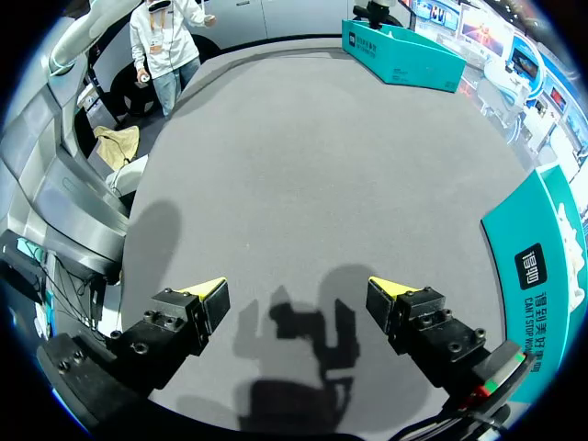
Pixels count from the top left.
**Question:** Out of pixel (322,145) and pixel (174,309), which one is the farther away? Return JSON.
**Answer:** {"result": "pixel (322,145)"}

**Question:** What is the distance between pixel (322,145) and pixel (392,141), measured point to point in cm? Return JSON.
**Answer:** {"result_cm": 12.5}

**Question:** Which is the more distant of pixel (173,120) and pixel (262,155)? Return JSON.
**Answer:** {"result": "pixel (173,120)"}

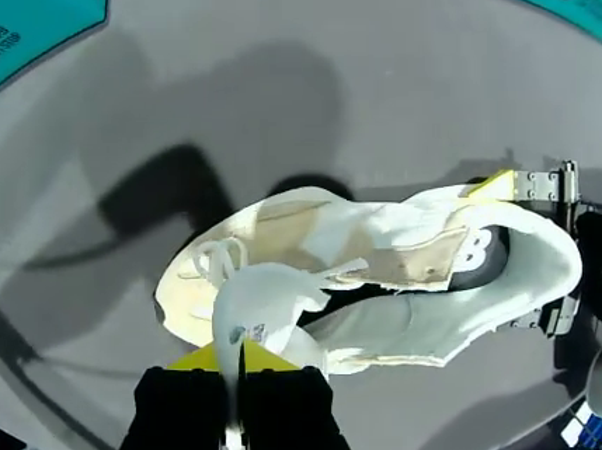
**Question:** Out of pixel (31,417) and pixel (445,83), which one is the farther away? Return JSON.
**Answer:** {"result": "pixel (31,417)"}

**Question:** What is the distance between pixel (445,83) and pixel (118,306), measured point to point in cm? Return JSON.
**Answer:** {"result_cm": 36.3}

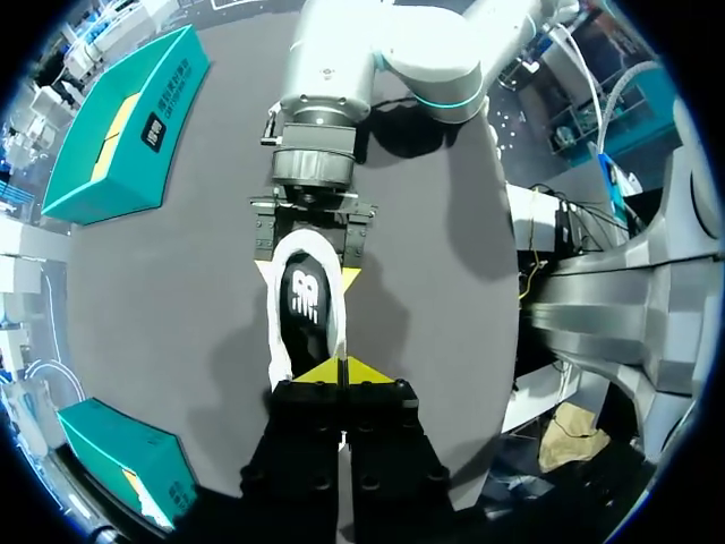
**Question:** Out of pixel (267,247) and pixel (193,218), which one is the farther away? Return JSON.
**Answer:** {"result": "pixel (193,218)"}

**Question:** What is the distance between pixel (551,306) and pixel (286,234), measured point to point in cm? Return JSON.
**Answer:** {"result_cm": 69.4}

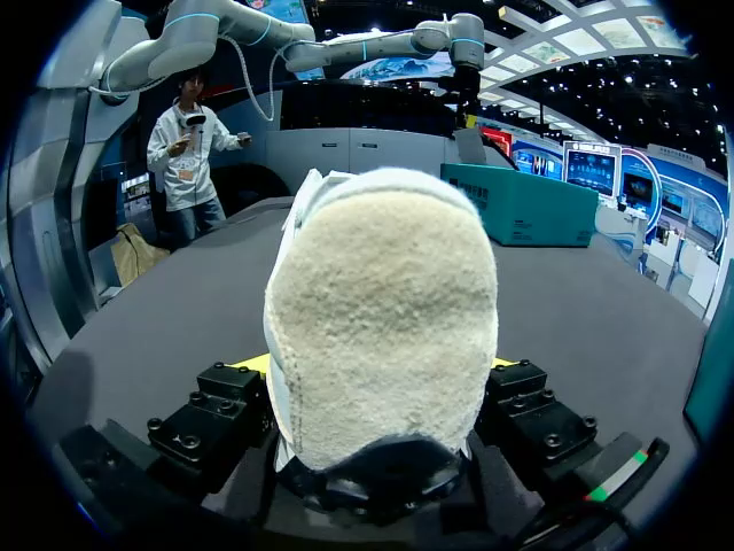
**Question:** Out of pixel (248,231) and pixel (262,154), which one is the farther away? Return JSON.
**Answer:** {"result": "pixel (262,154)"}

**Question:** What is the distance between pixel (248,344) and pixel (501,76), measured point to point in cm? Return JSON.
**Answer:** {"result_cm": 643.2}

